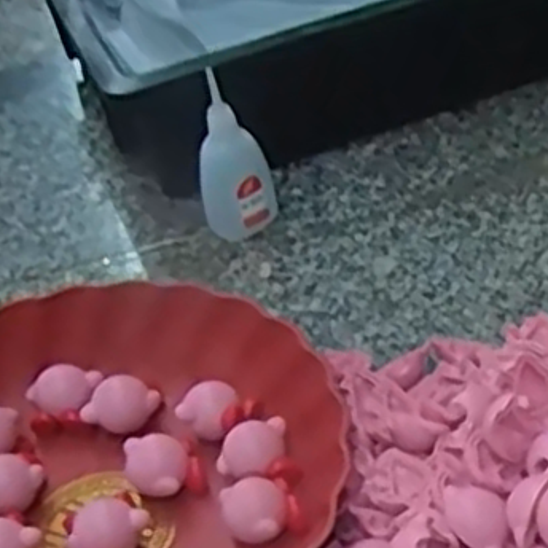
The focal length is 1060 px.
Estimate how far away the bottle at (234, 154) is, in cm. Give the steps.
Edges: (208, 66), (247, 240)
Physical size ≈ 10.4 cm
Apparent size = √((247 - 208)² + (240 - 66)²) = 178 px
Depth = focal length × physical size / apparent size = 1060 × 10.4 / 178 = 61.9 cm
